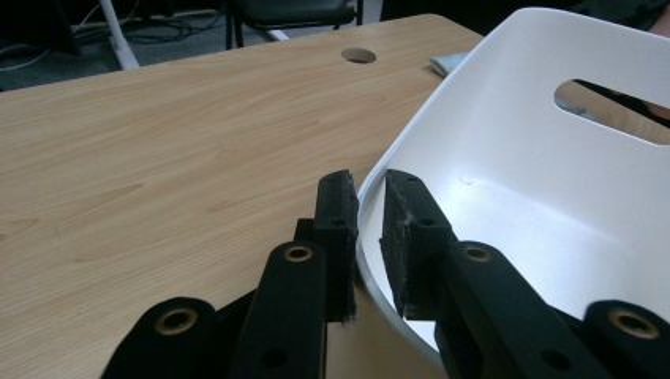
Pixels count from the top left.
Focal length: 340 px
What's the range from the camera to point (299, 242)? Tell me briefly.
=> Roughly 7.4 centimeters from the viewpoint.
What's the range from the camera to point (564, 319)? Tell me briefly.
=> Roughly 6.1 centimeters from the viewpoint.
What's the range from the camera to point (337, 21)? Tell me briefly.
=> Roughly 109.8 centimeters from the viewpoint.
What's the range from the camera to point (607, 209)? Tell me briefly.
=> Roughly 25.6 centimeters from the viewpoint.
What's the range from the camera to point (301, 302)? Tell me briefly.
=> Roughly 5.7 centimeters from the viewpoint.
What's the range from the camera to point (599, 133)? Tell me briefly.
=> Roughly 24.0 centimeters from the viewpoint.
